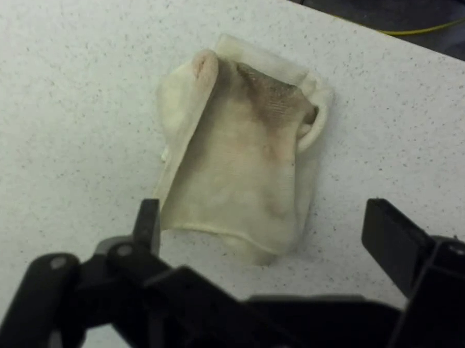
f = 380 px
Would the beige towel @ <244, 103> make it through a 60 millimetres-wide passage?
no
